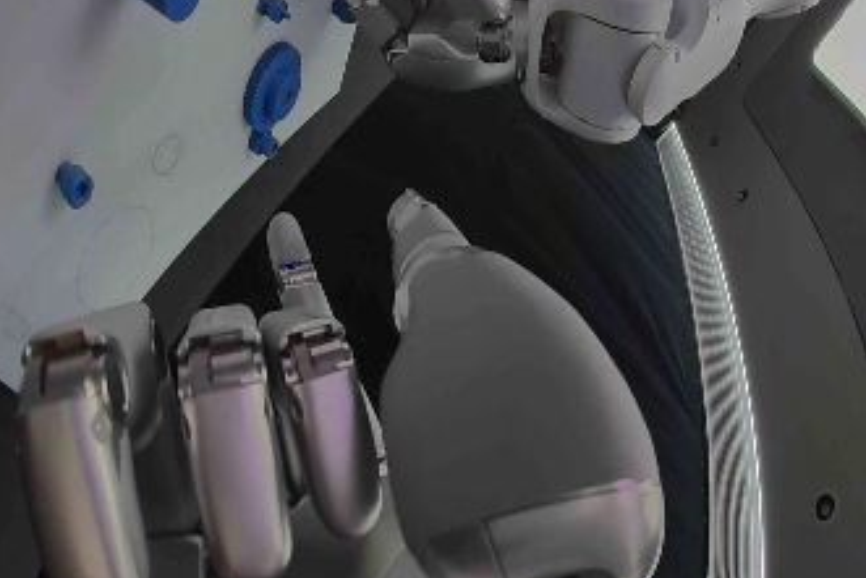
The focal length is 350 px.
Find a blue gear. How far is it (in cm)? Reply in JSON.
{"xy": [276, 82], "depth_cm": 24.2}
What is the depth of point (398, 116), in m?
1.100
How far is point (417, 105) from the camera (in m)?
1.165
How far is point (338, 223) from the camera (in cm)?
84.6
